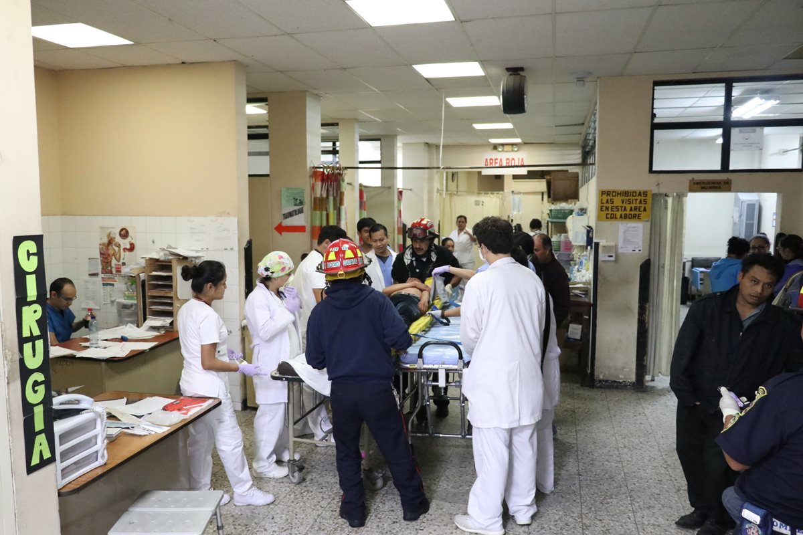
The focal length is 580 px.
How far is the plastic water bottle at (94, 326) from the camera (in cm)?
454.9
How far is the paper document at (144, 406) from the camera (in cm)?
300.0
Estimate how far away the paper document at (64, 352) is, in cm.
418.8
